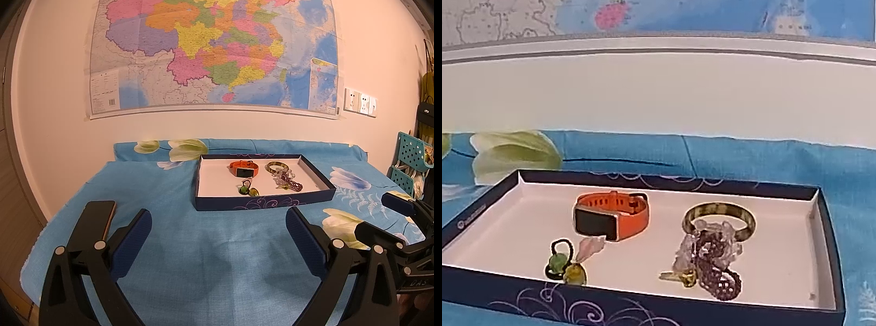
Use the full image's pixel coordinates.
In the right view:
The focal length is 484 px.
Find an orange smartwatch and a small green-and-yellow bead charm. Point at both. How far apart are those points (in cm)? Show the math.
Orange smartwatch: at (611, 215), depth ≈ 39.2 cm
Small green-and-yellow bead charm: at (562, 262), depth ≈ 36.1 cm
Difference in the image plane ≈ 5.2 cm
Depth difference = 39.2 - 36.1 = 3.1 cm
Straight-line distance = √(difference in the image plane² + depth difference²) = √(5.2² + 3.1²) = 6.1 cm
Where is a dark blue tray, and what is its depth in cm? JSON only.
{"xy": [625, 320], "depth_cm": 29.4}
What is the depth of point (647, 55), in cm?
49.1
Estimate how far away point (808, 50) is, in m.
0.432
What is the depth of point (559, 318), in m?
0.311
